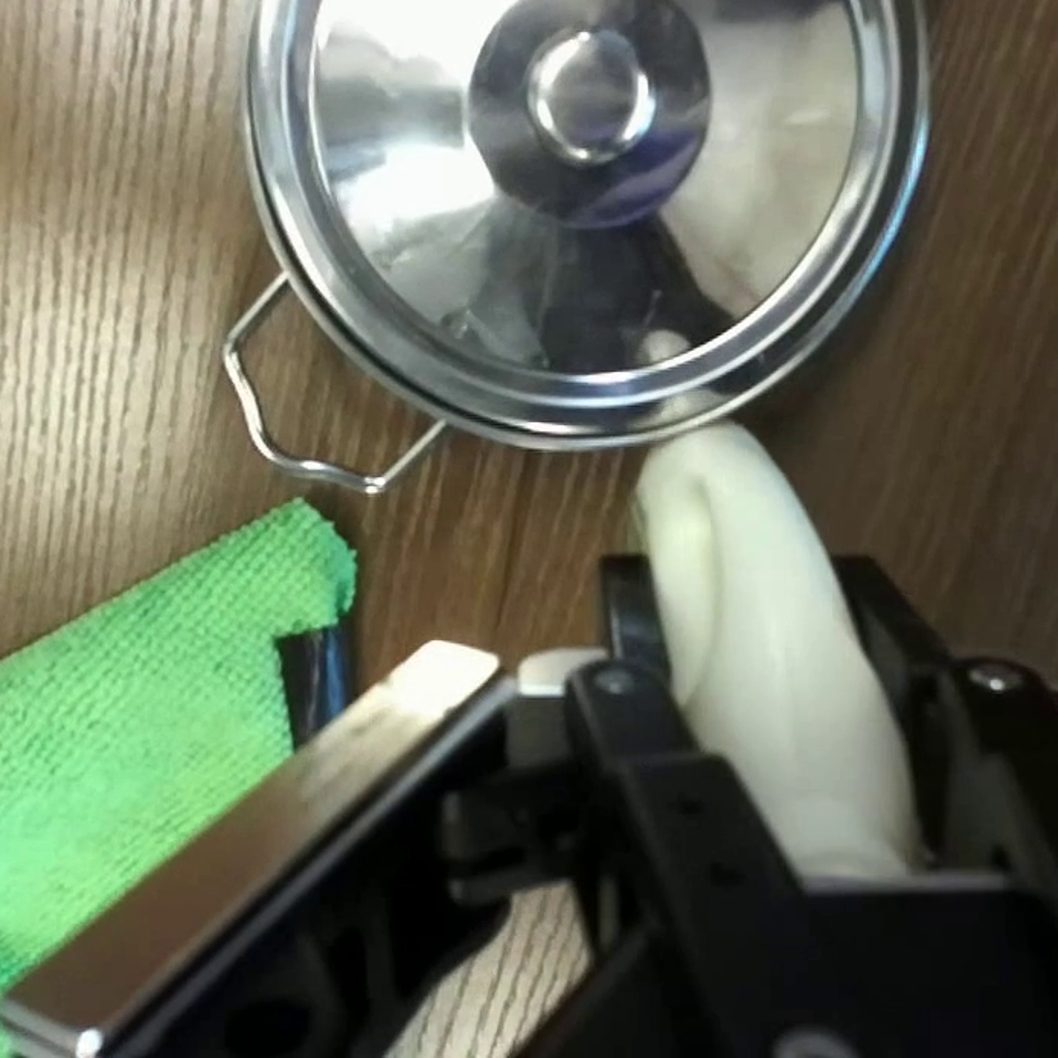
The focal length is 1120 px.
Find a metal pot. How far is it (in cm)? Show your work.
Location: (587, 156)
Edge pixels: (264, 227), (898, 227)
Size in the image = 898 − 264 = 634 px
True size ≈ 9.6 cm
Depth = focal length × true size / size in the image = 1120 × 9.6 / 634 = 17.0 cm
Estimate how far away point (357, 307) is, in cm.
17.0
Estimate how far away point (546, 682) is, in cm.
13.4
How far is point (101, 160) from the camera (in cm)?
19.9
